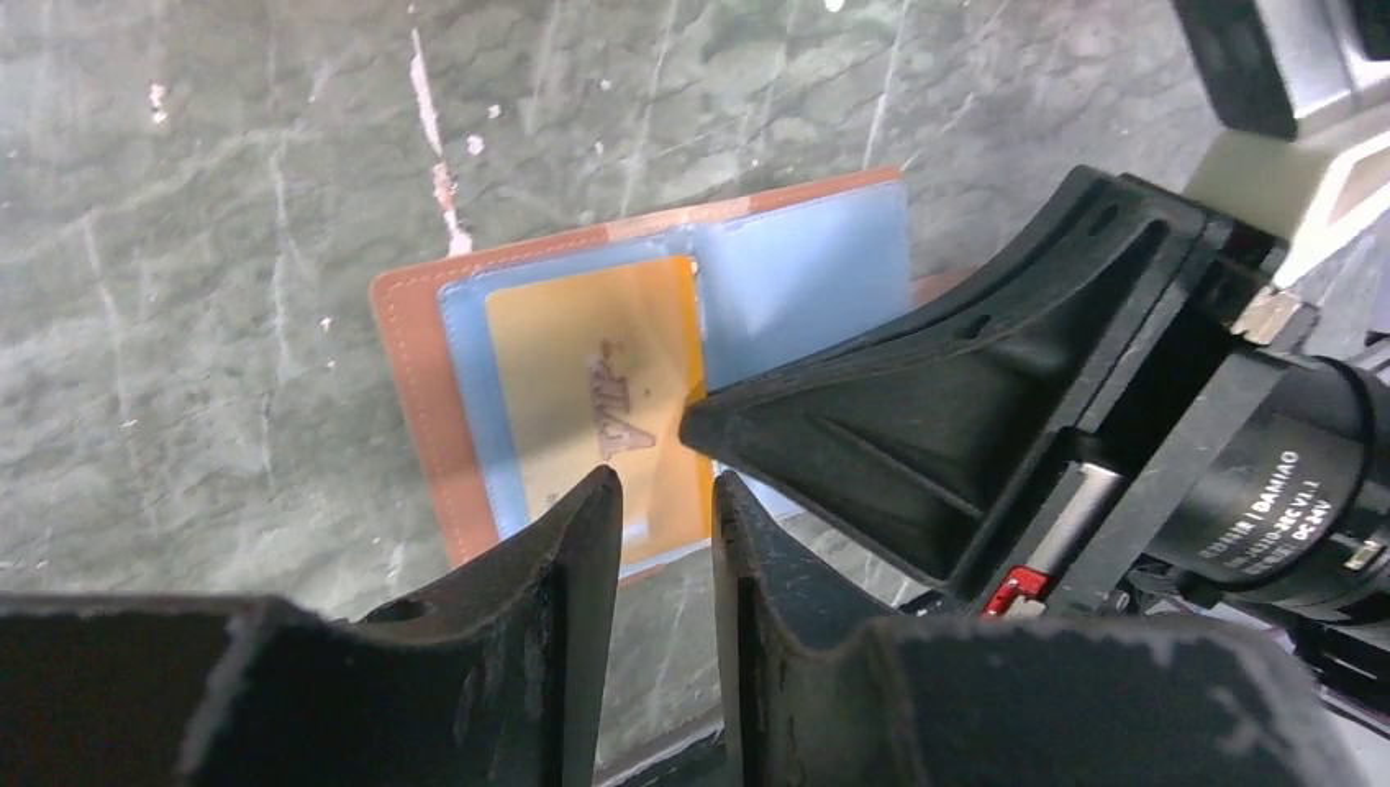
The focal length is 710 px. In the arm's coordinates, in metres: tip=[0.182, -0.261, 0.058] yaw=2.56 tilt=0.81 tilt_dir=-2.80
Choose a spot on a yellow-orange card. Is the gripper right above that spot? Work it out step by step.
Yellow-orange card: at (595, 332)
Spot straight below the gripper: (571, 419)
Gap right in the image ≈ 0.008 m
Gap up in the image ≈ 0.023 m
Image right, in the arm's axes = (cos(yaw), sin(yaw)) = (cos(2.56), sin(2.56)) = (-0.836, 0.549)
Image up, in the arm's axes = (-sin(yaw), cos(yaw)) = (-0.549, -0.836)
Move = gap right × image right + gap up × image up = 0.008 × (-0.836, 0.549) + 0.023 × (-0.549, -0.836) = (-0.019, -0.015) m
Target = tip + move = (0.182, -0.261) + (-0.019, -0.015) = (0.163, -0.276) m
Length of the move = √((-0.019)² + (-0.015)²) = 0.024 m
Lined up (within 0.02 m)? 0.024 ≥ 0.02, so no
